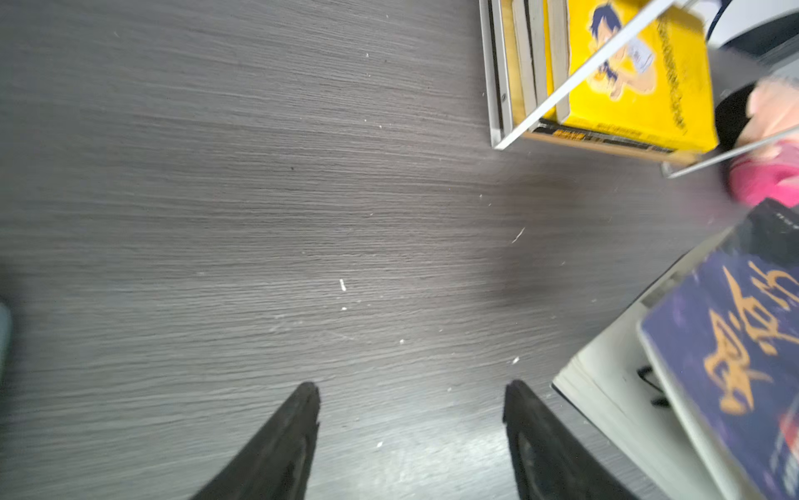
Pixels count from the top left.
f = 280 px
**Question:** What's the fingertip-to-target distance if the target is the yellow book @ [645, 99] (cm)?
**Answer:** 36.0 centimetres

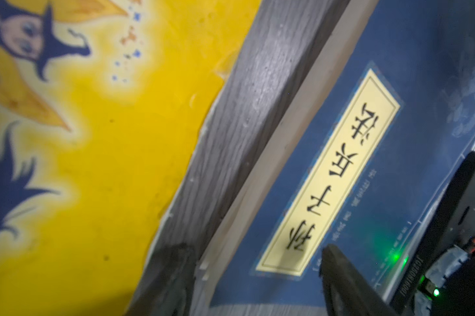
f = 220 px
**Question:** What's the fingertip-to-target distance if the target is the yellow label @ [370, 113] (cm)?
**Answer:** 7.7 centimetres

